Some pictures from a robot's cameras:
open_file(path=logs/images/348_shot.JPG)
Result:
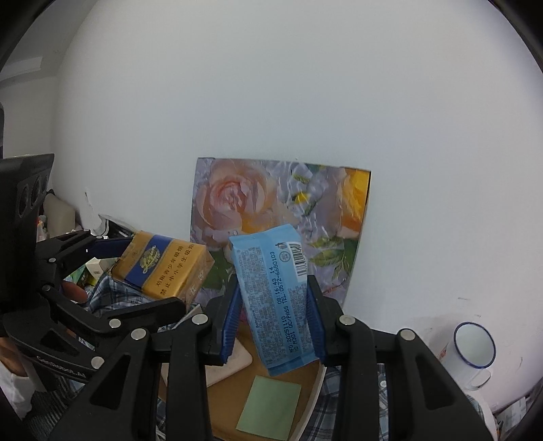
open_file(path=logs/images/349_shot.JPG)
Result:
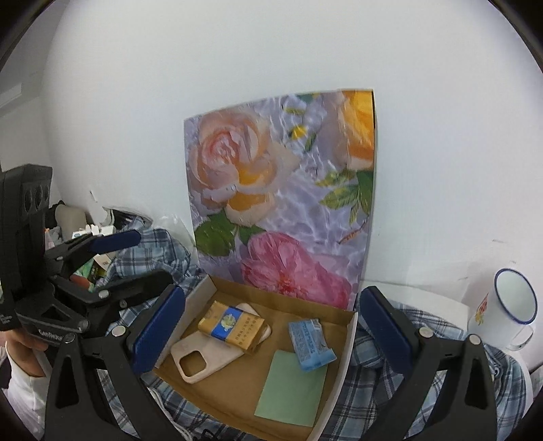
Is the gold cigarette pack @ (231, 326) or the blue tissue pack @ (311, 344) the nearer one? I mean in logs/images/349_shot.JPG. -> blue tissue pack
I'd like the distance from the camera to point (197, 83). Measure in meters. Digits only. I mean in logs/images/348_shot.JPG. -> 0.317
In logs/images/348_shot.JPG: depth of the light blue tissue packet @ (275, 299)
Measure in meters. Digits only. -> 0.099
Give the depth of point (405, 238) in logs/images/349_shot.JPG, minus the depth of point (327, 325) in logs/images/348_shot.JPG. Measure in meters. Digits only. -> 0.187
